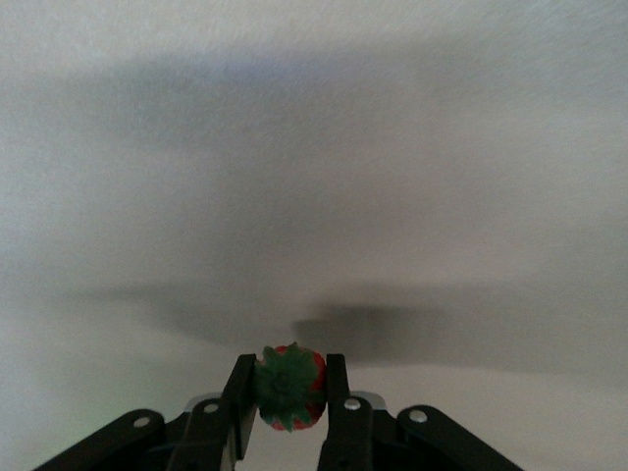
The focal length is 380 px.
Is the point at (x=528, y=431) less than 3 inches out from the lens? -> no
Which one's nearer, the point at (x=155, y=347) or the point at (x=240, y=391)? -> the point at (x=240, y=391)
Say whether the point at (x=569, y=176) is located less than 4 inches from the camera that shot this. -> no
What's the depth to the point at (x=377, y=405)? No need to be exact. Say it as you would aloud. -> five inches
